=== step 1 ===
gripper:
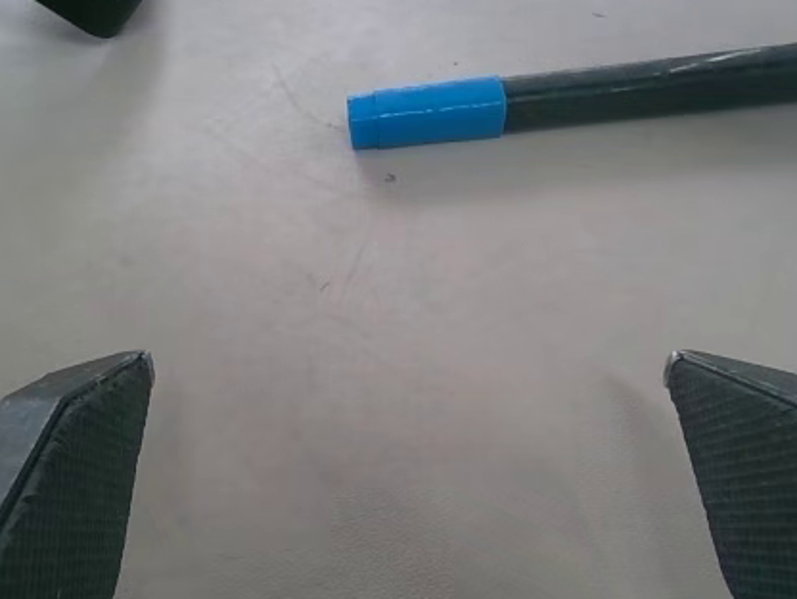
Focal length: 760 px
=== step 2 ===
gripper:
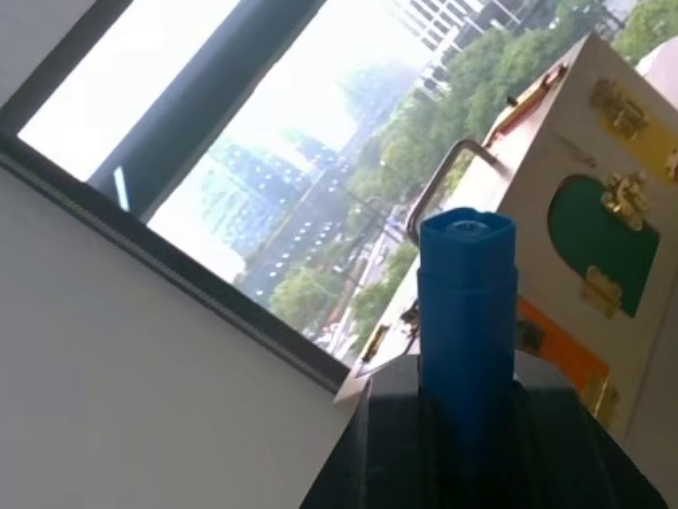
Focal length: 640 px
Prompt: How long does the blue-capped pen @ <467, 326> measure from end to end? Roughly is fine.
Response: 3 cm.

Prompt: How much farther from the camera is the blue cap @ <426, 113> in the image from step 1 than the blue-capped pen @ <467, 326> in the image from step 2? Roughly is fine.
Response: 8 cm.

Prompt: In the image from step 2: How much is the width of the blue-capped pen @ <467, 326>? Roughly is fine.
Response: 1 cm.

